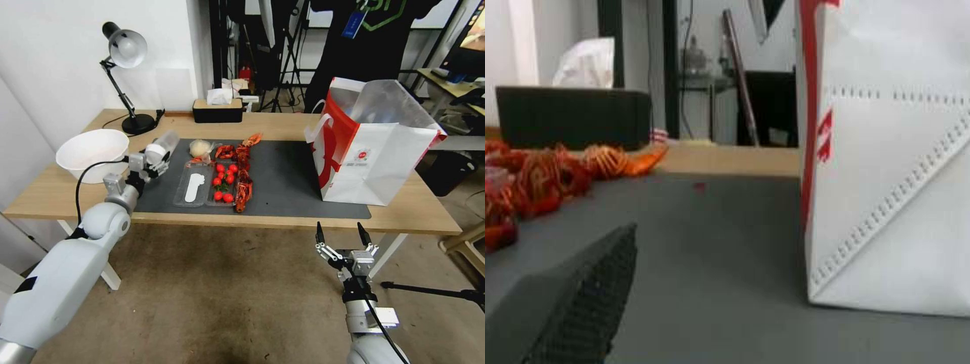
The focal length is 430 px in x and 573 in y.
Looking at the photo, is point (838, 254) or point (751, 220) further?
point (751, 220)

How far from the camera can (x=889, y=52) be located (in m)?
0.220

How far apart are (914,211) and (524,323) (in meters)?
0.207

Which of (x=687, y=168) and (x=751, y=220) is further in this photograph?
(x=687, y=168)

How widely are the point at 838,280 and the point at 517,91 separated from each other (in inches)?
26.63

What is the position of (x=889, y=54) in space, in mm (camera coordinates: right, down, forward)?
(86, -52, 220)

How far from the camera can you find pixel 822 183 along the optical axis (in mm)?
234

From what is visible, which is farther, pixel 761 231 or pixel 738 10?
pixel 738 10

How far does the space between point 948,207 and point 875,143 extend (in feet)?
0.167

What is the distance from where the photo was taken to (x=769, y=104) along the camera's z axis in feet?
9.547

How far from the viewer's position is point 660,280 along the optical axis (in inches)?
11.43

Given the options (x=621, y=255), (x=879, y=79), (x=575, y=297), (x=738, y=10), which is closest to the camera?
(x=575, y=297)

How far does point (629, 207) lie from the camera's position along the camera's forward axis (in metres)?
0.446

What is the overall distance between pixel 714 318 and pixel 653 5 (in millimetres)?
1037

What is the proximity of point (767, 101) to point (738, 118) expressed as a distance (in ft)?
1.029

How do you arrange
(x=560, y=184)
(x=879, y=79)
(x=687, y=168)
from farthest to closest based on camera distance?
(x=687, y=168), (x=560, y=184), (x=879, y=79)

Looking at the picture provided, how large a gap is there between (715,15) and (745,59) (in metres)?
0.339

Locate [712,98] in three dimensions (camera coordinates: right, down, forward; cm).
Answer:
(-7.0, -29.4, 204.0)

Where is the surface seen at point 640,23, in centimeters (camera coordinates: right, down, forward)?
(-21.7, -29.8, 110.6)

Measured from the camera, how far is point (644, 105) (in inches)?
31.16

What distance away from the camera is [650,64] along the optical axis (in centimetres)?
117.8

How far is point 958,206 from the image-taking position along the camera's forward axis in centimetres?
22.6

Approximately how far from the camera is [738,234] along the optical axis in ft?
1.205
